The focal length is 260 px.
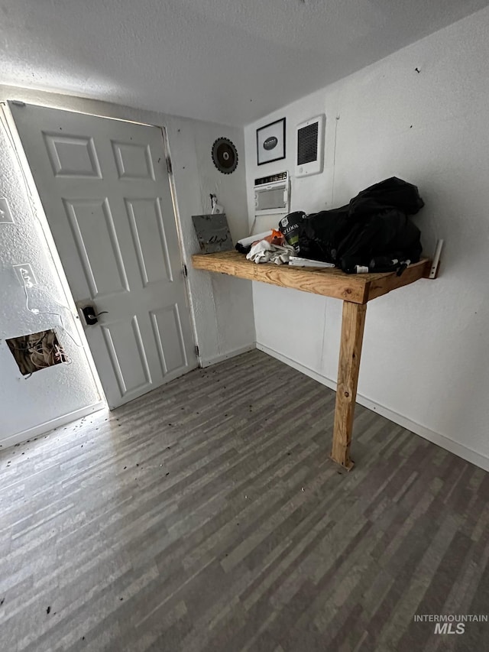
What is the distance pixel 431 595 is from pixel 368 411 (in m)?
1.01

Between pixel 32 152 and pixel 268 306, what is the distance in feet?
6.61

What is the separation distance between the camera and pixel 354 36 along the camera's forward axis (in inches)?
45.9

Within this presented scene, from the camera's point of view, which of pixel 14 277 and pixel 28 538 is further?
pixel 14 277

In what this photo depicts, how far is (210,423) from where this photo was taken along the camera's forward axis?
6.31 ft

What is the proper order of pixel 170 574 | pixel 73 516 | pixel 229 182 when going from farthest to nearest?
pixel 229 182
pixel 73 516
pixel 170 574

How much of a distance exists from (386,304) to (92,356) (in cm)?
207

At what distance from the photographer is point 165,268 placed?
216 cm

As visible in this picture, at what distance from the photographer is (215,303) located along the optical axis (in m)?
2.55

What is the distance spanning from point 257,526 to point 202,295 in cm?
178

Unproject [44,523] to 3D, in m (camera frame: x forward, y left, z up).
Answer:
(1.36, 1.04, -1.02)

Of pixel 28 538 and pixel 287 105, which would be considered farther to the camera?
pixel 287 105

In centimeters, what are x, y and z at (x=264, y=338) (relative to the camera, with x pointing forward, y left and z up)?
(284, -22, -13)

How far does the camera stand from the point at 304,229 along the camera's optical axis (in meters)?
1.42

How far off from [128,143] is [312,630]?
2688 millimetres

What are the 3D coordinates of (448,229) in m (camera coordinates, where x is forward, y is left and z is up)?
(1.34, -1.04, 0.49)

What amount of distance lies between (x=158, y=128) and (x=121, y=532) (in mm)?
2515

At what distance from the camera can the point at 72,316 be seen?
6.19 ft

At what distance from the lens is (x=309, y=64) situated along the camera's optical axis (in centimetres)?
137

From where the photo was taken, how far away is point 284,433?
5.86 feet

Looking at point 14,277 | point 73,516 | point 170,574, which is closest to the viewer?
point 170,574

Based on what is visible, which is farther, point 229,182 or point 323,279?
point 229,182

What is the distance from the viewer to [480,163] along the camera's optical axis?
3.88 ft
